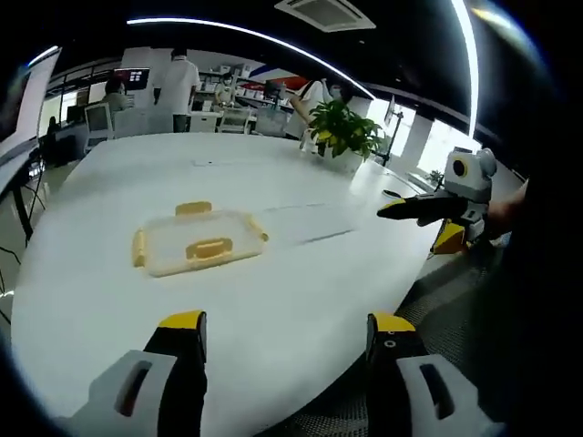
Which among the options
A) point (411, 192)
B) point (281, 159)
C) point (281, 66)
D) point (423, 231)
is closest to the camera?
point (423, 231)

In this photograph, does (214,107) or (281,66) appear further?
(281,66)

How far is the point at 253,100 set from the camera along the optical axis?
4526mm

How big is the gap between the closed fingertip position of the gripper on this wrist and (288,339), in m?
0.087

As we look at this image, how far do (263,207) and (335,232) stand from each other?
15.5 cm

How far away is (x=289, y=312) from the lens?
20.7 cm

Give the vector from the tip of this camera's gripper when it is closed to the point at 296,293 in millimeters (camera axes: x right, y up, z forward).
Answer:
(11, -36, 108)

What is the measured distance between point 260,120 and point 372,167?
1.659 meters

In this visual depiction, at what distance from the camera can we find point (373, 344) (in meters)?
0.077

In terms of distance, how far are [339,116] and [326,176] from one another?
0.287 meters

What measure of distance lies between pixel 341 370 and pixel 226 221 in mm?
277

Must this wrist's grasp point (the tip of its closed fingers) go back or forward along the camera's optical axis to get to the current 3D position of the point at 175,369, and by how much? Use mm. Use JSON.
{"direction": "back", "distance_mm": 76}

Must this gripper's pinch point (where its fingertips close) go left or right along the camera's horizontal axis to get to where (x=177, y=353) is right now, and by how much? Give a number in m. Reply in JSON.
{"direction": "left", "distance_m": 0.045}

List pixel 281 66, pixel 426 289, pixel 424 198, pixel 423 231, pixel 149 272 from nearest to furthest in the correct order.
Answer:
pixel 149 272, pixel 424 198, pixel 426 289, pixel 423 231, pixel 281 66

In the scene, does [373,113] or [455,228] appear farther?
[373,113]

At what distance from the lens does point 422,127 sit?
13.338 feet

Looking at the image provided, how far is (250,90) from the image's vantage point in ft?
14.559

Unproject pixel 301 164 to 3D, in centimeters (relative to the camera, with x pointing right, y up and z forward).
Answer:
(5.2, 25.3, 77.8)

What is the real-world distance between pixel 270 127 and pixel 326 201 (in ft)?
7.439

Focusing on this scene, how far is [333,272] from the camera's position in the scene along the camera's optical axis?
0.928 feet

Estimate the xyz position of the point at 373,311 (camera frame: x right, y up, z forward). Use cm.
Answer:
(11.7, -12.1, 23.2)

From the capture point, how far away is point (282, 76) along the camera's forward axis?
4.538 metres

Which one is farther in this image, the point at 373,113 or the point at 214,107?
the point at 373,113

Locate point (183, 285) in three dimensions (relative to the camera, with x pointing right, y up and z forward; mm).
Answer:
(-124, -70, 194)

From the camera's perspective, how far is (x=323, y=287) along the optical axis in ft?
0.830

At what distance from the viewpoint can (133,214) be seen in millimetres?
259

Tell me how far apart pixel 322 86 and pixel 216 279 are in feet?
5.496
